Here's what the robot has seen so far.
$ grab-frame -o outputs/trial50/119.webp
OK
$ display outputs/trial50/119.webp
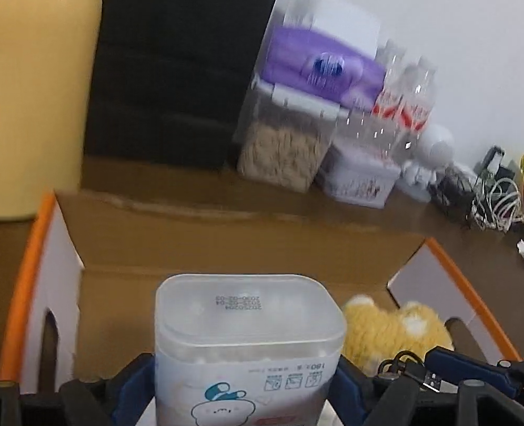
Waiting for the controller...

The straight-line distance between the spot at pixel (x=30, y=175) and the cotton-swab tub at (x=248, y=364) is 27.1 centimeters.
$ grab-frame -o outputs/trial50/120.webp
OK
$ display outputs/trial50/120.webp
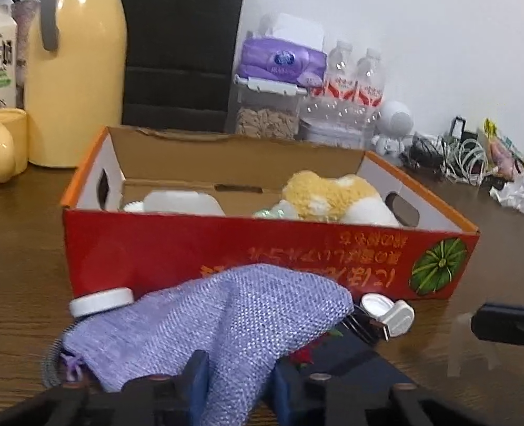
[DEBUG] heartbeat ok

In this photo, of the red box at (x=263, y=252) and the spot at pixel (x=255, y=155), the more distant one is the spot at pixel (x=255, y=155).
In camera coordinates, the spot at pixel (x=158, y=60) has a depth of 57.7 centimeters.
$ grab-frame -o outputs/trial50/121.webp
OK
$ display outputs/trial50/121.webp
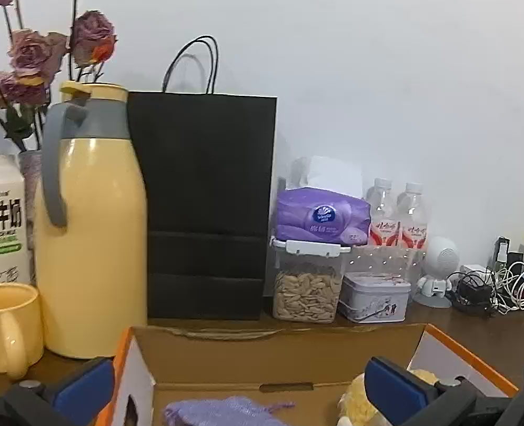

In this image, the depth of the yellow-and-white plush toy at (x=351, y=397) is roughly 30.2 centimeters.
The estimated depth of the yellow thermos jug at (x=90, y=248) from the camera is 38.5 centimeters.
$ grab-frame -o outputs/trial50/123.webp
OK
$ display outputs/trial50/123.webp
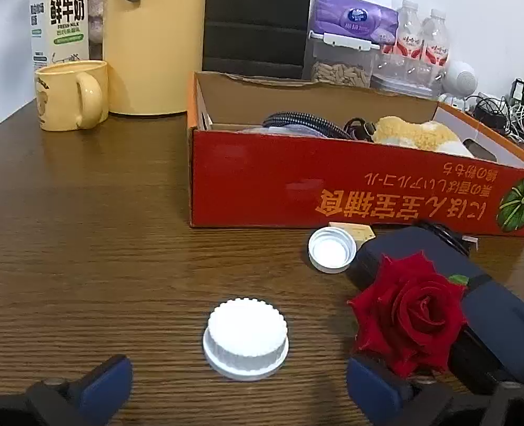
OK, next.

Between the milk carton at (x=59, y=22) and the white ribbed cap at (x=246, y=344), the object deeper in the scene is the milk carton.
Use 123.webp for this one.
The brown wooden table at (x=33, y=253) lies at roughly 22.9 centimeters from the camera.
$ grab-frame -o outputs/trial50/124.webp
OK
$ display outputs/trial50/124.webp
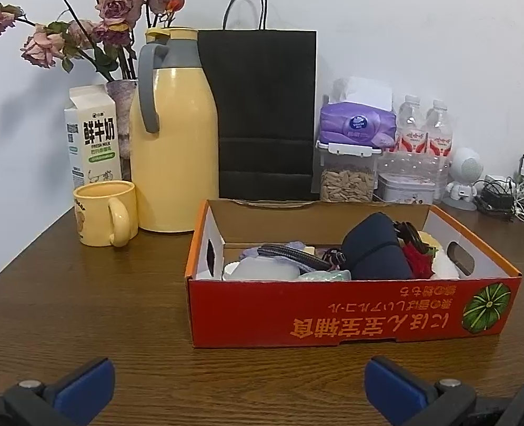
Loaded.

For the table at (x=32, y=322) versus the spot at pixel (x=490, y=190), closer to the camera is the table at (x=32, y=322).
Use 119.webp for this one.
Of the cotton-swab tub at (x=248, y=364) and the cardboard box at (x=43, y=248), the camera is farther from the cardboard box.
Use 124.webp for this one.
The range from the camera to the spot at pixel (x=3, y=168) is 79.5 centimeters.
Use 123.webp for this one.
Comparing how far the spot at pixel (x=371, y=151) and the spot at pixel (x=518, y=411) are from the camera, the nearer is the spot at pixel (x=518, y=411).
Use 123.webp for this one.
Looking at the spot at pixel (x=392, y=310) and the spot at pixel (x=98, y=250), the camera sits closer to the spot at pixel (x=392, y=310).
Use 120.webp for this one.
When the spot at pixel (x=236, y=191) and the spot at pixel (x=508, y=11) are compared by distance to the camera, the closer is the spot at pixel (x=236, y=191).
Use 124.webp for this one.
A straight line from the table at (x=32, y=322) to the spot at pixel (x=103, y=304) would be 8.4 centimeters long.
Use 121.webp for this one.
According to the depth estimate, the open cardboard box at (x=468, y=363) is 32.9 centimeters from the camera.
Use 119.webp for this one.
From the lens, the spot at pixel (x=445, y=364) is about 19.7 centimeters away.
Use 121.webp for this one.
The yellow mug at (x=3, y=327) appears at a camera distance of 31.3 centimeters.
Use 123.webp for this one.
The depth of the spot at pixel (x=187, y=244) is 25.4 centimeters.
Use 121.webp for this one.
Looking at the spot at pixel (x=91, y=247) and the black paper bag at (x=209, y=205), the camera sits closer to the spot at pixel (x=91, y=247).
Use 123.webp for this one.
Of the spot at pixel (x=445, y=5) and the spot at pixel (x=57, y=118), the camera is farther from the spot at pixel (x=445, y=5).
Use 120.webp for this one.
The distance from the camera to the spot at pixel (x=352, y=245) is 27.4 centimeters.
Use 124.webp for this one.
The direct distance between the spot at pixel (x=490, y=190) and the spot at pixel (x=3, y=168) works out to 113.7 centimeters.
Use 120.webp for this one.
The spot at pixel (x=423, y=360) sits 25.1 centimeters from the camera.
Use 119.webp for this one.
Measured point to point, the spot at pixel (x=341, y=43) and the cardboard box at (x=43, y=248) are 37.9 centimeters apart.
